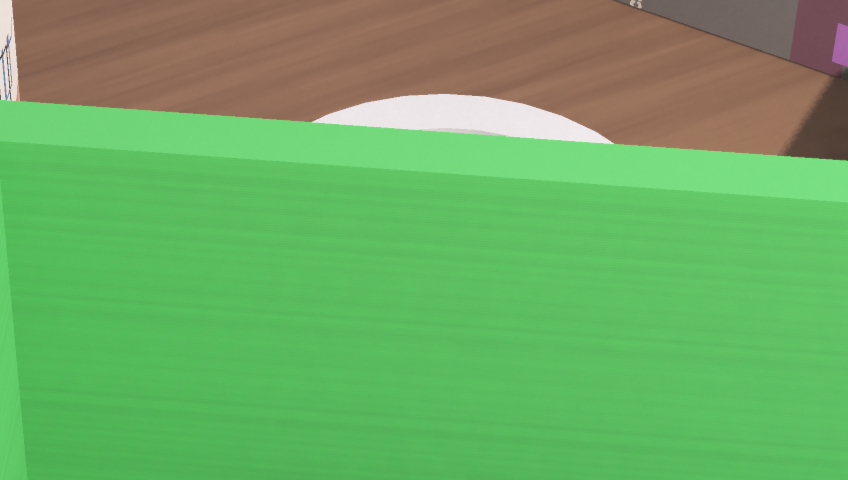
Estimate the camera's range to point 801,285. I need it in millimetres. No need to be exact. The camera is 510 mm from point 801,285.
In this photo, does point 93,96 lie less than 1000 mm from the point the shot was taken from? yes
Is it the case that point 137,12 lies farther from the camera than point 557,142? yes
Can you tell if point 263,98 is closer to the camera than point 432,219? no
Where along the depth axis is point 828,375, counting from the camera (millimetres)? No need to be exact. 525 mm from the camera.
